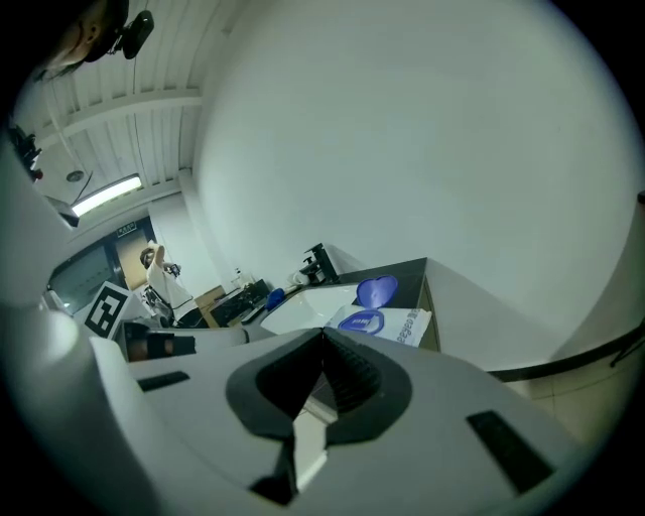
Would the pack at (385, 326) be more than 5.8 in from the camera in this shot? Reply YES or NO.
YES
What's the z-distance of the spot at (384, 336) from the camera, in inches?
8.5 in
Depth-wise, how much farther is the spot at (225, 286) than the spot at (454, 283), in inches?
64.5 in
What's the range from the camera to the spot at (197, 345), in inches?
4.4 in
